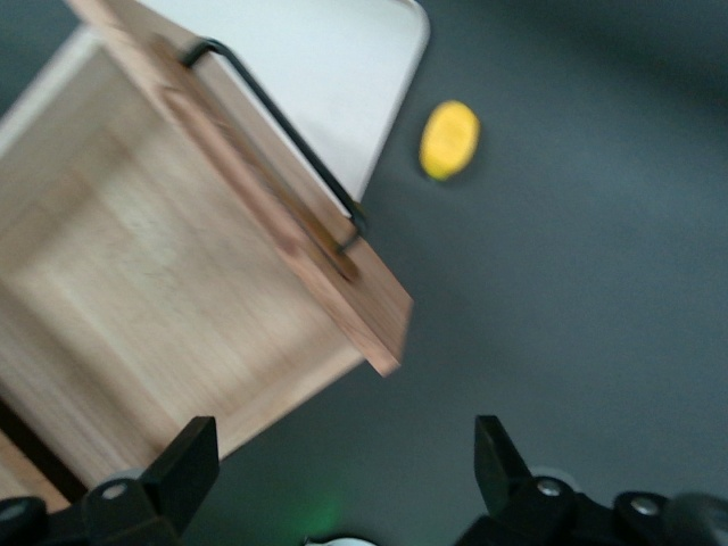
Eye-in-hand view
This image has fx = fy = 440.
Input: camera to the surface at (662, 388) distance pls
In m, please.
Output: 0.548
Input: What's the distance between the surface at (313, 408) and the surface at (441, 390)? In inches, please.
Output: 7.5
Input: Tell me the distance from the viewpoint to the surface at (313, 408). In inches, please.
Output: 25.5
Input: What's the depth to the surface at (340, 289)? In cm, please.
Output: 20.2
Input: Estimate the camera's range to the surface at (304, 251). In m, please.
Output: 0.193
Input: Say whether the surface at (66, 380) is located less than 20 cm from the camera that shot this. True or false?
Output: False
